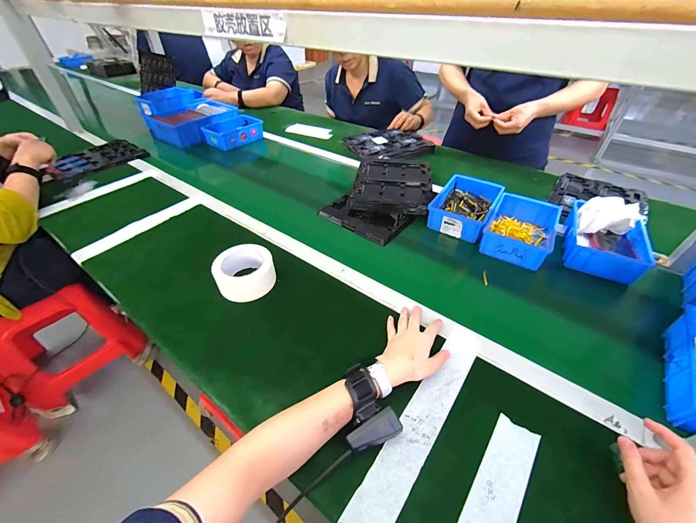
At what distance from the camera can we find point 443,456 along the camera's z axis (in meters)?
0.38

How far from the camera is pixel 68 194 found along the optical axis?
0.83 m

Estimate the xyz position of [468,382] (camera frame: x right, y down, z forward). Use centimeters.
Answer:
(18.5, 18.5, 45.7)

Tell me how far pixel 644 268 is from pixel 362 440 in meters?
0.63

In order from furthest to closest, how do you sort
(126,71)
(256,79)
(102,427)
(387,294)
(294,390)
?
(126,71), (256,79), (102,427), (387,294), (294,390)

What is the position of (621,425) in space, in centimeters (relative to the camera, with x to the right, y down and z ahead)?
(38.4, 23.0, 41.6)

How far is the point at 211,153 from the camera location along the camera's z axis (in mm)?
1090

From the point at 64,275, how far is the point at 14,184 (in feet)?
0.95

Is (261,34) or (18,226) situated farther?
(18,226)

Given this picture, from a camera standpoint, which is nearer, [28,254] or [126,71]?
[28,254]

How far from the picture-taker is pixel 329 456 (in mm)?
372

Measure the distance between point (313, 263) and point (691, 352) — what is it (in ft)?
2.04

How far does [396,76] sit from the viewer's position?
128.6 centimetres

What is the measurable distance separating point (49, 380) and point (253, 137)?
1.12m

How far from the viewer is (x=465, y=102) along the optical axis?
37.95 inches

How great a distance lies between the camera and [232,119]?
115.6cm

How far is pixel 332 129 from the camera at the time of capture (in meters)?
1.24

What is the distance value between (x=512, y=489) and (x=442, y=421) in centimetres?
10.1

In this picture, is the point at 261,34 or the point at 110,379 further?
the point at 110,379

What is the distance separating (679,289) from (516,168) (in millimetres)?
588

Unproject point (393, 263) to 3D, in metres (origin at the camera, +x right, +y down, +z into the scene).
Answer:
(0.139, 0.007, 0.913)

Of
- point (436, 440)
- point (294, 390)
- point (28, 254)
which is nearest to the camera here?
point (436, 440)

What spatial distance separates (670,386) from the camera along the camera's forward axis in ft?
1.44
